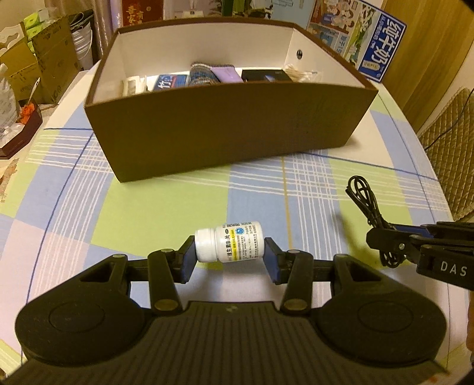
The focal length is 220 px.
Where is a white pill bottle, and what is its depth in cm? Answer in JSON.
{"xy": [231, 246], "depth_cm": 14.1}
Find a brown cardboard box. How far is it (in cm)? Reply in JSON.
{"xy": [225, 130], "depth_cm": 22.8}
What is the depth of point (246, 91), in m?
0.190
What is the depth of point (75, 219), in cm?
21.9
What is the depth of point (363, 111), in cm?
25.8
